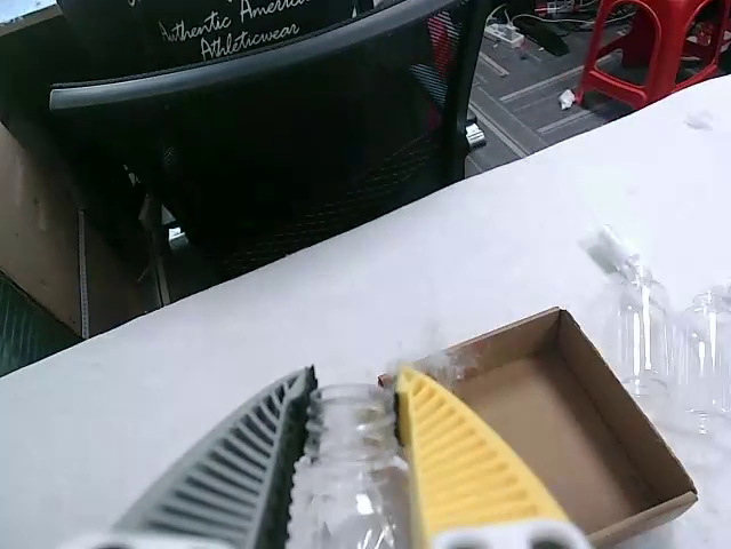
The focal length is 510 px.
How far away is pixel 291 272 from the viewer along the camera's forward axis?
555mm

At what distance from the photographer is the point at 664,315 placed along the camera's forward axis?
0.423 meters

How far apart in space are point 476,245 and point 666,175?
0.643ft

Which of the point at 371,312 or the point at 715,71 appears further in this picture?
the point at 715,71

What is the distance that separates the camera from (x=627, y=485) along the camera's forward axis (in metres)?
0.362

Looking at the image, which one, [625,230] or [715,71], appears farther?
[715,71]

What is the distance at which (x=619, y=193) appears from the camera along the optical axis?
0.508m

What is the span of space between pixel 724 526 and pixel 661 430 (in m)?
0.069

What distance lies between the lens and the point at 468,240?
51.9 cm

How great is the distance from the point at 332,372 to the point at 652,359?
10.31 inches

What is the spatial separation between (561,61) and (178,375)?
1808 millimetres

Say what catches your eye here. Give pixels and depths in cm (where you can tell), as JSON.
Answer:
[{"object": "black chair", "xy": [286, 137], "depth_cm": 64.5}, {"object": "box", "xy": [537, 429], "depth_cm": 39.5}, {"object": "clear bottle", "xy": [347, 456]}]

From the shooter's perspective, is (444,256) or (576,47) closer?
(444,256)

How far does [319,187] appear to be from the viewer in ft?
2.413

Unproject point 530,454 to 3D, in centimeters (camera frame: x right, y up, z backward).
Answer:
(12.2, -13.2, -38.5)

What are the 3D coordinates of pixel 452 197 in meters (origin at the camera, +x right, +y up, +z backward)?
(0.094, 0.087, -0.560)

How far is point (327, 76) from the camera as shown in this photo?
0.587 metres

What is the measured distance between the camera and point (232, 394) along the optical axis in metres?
0.478
